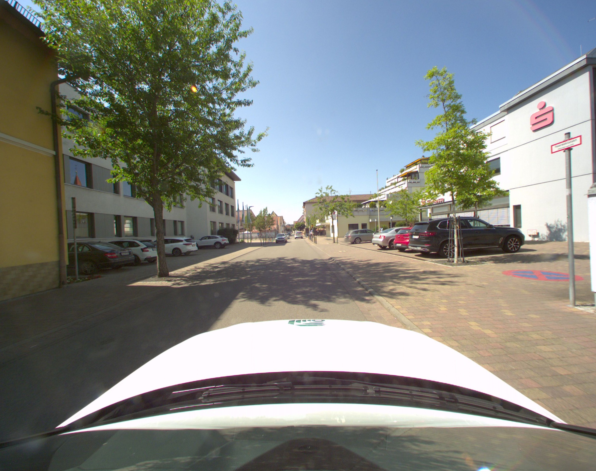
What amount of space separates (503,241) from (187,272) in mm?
13653

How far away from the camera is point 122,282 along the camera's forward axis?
24.8ft

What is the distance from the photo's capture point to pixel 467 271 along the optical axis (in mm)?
6663

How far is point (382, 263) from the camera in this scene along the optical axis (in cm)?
930

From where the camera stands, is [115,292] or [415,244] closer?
[115,292]

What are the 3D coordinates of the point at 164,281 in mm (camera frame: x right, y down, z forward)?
(-4478, 1536, 7747)

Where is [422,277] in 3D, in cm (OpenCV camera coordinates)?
(356, 116, 635)

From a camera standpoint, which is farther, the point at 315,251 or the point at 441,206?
the point at 441,206

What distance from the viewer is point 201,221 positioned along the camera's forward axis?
2823cm

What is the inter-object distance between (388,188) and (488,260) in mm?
47481

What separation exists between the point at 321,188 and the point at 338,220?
559 inches

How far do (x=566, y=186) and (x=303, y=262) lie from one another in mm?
15365

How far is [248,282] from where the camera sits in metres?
6.90

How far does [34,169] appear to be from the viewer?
22.3 feet

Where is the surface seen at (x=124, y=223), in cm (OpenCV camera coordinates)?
(-1405, -101, 1875)

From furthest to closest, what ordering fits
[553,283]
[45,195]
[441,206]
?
[441,206] → [45,195] → [553,283]

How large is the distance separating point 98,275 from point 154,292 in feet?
15.3

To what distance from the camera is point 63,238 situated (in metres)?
7.43

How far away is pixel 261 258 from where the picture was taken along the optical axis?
43.7 ft

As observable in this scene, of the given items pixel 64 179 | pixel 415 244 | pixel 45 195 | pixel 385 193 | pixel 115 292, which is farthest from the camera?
pixel 385 193

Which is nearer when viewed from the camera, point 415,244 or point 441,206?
point 415,244

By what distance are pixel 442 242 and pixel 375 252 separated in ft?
13.1

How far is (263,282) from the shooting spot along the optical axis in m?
6.84
